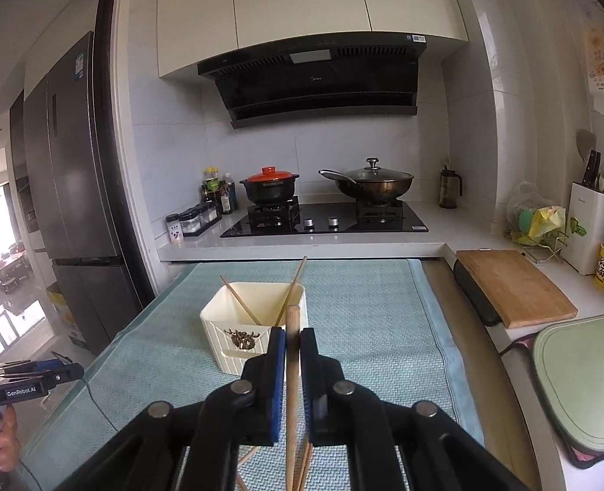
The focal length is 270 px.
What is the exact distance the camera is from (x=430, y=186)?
1232mm

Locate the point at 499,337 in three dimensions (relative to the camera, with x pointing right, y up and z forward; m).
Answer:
(0.367, -0.160, 0.370)

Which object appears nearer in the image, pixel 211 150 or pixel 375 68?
pixel 375 68

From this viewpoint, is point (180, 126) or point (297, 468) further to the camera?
point (180, 126)

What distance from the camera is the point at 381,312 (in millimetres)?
572

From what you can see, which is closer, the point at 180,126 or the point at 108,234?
the point at 108,234

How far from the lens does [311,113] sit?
113.1 cm

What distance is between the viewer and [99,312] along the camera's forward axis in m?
1.12

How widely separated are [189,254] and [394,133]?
1.08 metres

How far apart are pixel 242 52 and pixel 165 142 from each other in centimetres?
50.0

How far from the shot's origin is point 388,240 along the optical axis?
31.68 inches

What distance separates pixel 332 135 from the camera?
1237 mm

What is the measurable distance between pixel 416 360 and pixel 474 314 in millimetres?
224

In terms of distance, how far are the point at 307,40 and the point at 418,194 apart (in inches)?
35.28

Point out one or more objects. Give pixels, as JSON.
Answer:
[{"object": "chopstick", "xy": [292, 401]}]

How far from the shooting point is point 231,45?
31.15 inches

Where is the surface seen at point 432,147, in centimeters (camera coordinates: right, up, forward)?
(65.5, 49.8, 115.9)

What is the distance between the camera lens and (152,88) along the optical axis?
849 mm
